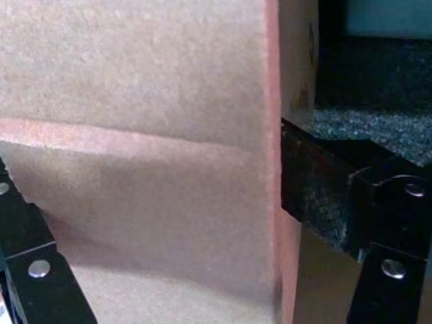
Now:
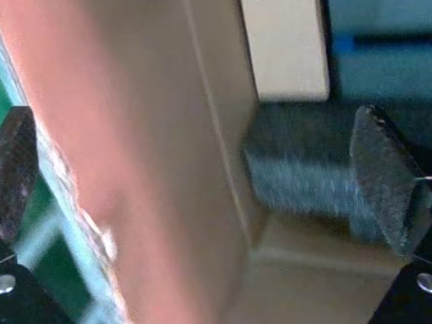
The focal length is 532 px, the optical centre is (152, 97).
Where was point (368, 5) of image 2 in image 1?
out of view
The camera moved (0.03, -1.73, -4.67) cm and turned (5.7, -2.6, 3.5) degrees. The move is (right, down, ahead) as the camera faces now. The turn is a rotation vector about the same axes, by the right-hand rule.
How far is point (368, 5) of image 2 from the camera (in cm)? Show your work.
In image 1: out of view, so can't triangulate
Depth by eye: about 37.6 cm
